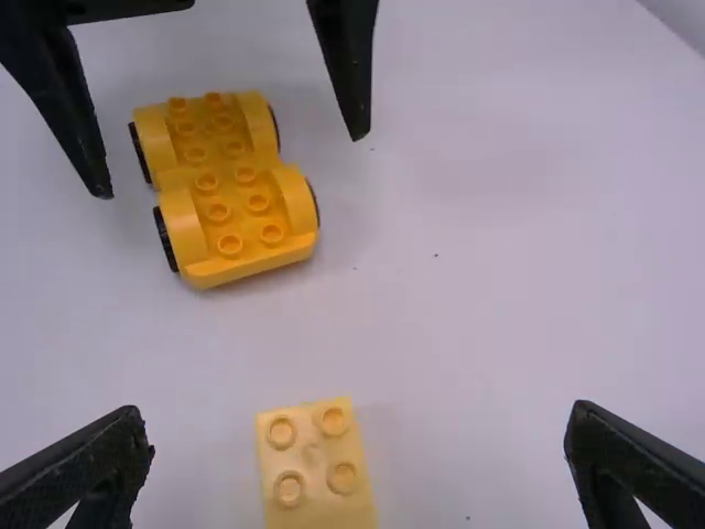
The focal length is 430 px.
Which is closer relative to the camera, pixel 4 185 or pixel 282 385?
pixel 282 385

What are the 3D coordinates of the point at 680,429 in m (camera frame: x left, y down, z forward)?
(-0.135, 0.066, 0.177)

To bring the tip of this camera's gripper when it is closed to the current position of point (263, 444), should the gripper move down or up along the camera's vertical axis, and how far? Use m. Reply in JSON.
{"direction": "down", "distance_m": 0.018}

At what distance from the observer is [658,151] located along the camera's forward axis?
27.7 cm

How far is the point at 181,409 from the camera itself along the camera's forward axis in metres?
0.15

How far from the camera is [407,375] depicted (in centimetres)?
17.1

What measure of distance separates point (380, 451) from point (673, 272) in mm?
183

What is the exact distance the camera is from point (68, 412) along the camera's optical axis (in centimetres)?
14.4

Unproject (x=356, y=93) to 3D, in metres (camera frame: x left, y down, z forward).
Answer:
(-0.001, -0.066, 0.162)

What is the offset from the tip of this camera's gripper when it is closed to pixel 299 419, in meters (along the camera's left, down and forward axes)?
(0.018, 0.012, 0.041)

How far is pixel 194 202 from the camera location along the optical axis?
0.17 m

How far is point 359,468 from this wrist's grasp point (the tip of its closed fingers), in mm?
43

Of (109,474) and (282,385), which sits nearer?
(109,474)

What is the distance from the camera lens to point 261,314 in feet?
0.57

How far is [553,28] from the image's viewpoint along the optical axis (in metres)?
0.34

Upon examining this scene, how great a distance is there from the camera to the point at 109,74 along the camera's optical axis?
0.23m

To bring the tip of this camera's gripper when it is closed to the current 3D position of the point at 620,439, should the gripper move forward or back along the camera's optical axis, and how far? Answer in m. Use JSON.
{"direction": "back", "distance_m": 0.020}

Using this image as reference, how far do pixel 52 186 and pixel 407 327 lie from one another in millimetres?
168

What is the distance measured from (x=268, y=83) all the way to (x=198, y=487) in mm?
210

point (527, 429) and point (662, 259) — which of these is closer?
point (527, 429)

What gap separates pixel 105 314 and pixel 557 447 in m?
0.18

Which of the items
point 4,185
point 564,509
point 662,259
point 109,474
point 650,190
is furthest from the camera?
point 650,190

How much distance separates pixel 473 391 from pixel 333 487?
0.07 m

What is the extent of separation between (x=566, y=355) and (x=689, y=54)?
0.33m

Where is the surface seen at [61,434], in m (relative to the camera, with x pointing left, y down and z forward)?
(0.096, 0.054, 0.141)

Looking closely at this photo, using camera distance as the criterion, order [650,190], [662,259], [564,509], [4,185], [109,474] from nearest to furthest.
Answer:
[109,474]
[564,509]
[4,185]
[662,259]
[650,190]

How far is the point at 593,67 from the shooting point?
12.53 inches
